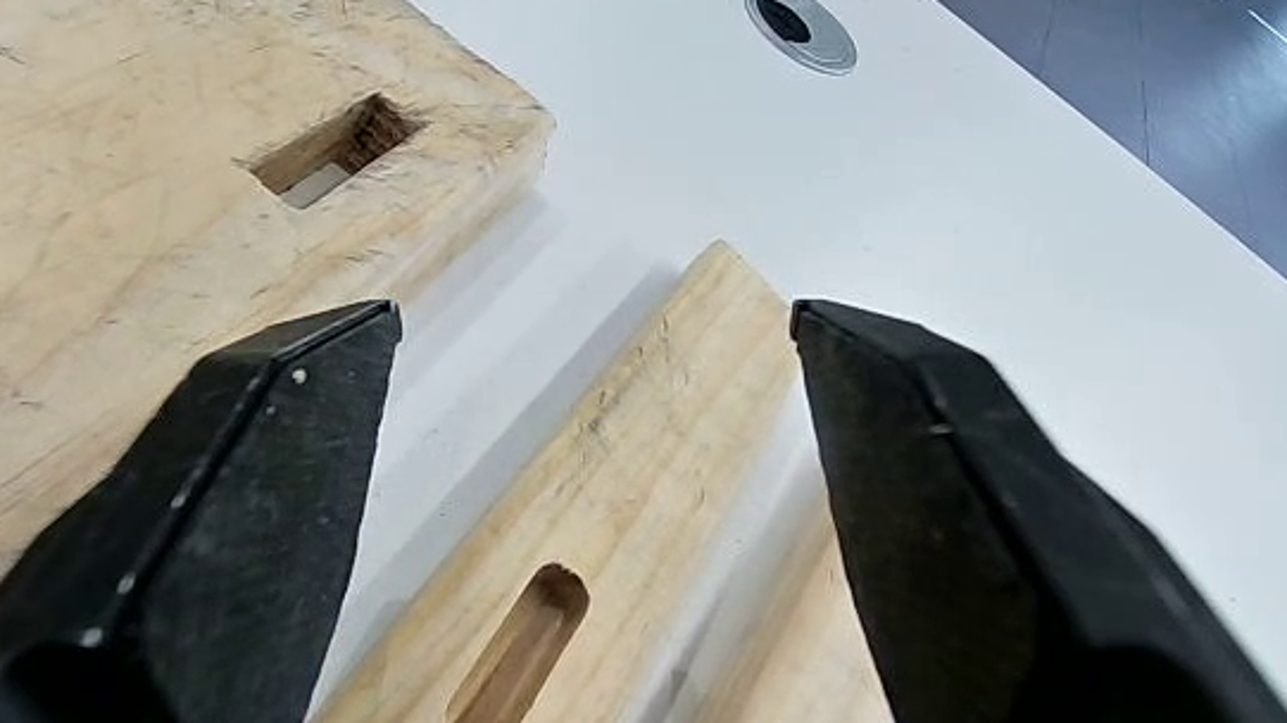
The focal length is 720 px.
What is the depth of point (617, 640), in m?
0.120
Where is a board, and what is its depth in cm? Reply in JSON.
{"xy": [486, 698], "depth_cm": 11.0}
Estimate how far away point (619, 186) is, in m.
0.216
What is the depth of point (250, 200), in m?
0.132
